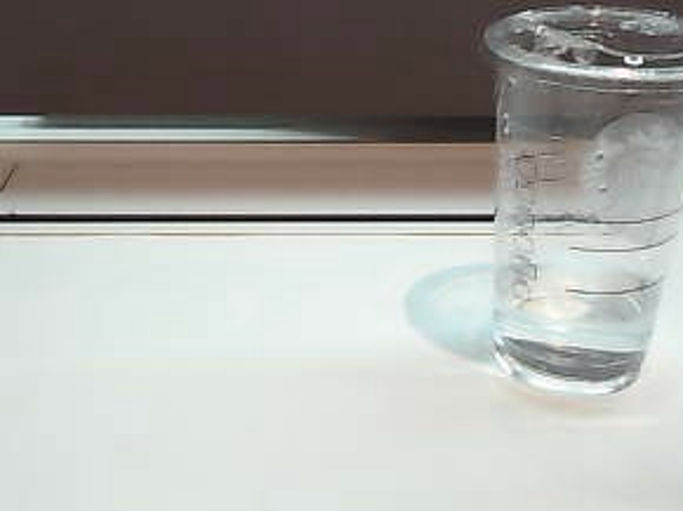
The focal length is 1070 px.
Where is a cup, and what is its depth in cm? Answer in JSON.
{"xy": [606, 85], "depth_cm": 39.9}
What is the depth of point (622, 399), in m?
0.452
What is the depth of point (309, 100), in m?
0.707
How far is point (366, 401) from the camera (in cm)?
44.9
